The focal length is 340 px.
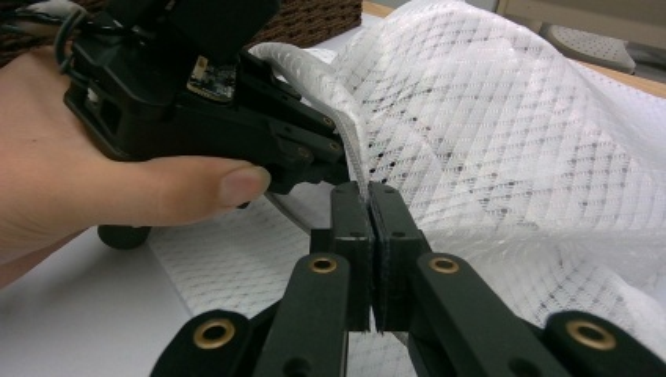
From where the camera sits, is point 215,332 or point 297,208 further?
point 297,208

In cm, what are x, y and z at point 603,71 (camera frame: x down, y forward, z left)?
(-11.6, 33.7, -27.0)

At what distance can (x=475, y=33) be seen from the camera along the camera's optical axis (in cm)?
16.9

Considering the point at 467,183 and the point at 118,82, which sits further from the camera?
the point at 467,183

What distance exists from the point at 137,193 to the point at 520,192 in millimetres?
150

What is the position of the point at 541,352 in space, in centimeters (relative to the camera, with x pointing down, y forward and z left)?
(2.8, 5.8, -3.5)

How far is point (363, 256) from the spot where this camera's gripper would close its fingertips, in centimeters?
2.2

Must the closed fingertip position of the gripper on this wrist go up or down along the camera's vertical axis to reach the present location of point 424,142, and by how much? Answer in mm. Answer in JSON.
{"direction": "up", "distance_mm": 28}

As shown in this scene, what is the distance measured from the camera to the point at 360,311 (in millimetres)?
96

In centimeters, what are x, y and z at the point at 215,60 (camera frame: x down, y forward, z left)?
(-3.3, 8.8, 3.0)

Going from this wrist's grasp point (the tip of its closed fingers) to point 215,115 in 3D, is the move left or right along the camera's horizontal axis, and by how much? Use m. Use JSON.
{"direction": "left", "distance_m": 0.040}

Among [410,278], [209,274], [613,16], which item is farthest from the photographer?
[613,16]

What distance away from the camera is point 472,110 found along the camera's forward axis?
0.529 feet

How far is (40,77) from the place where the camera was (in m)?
0.100

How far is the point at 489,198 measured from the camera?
152mm

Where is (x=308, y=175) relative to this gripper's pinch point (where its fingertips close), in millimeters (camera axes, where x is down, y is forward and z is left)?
(-12, 37, 19)

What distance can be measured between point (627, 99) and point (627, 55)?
1.567 meters

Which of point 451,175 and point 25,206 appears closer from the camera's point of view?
point 25,206

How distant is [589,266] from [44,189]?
0.688ft

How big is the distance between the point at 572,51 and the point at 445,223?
1.744 m

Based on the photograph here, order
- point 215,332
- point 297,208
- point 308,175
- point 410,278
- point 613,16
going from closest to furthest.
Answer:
point 215,332 < point 410,278 < point 308,175 < point 297,208 < point 613,16

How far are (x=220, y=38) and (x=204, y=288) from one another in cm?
12.4

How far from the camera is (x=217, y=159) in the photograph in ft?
0.321

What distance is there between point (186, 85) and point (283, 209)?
0.113m

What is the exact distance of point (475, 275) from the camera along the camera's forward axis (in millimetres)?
80

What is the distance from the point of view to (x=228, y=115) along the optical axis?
0.094 m

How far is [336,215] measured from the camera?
107mm
